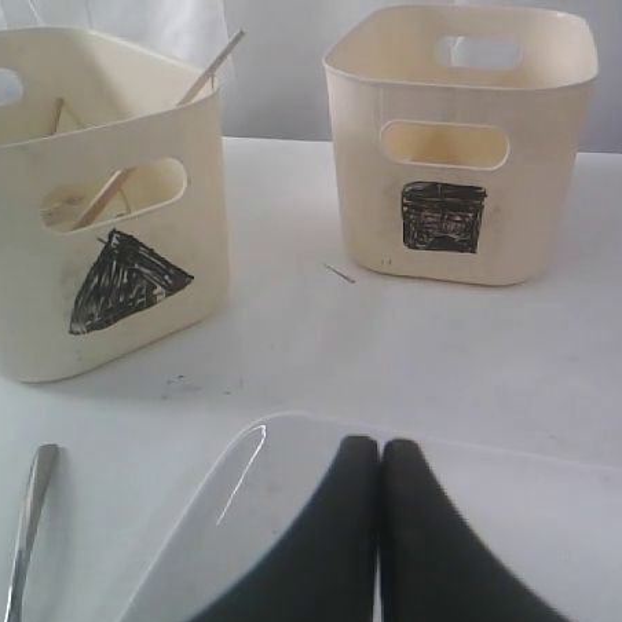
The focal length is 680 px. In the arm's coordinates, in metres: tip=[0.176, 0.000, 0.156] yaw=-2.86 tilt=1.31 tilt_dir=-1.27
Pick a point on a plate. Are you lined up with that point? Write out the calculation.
Plate: at (560, 538)
Going straight down, the gripper lands: below the image
Gap right in the image: about 0.081 m
Gap up in the image: about 0.116 m
Image right, in the arm's axes = (cos(yaw), sin(yaw)) = (cos(-2.86), sin(-2.86)) = (-0.961, -0.278)
Image up, in the arm's axes = (-sin(yaw), cos(yaw)) = (0.278, -0.961)
Move = gap right * image right + gap up * image up = 0.081 * (-0.961, -0.278) + 0.116 * (0.278, -0.961) = (-0.046, -0.134) m
Goal = tip + move = (0.176, 0.000) + (-0.046, -0.134) = (0.130, -0.134) m
Length of the move = sqrt((-0.046)^2 + (-0.134)^2) = 0.142 m
Lined up (within 0.02 m)? 0.142 >= 0.02, so no
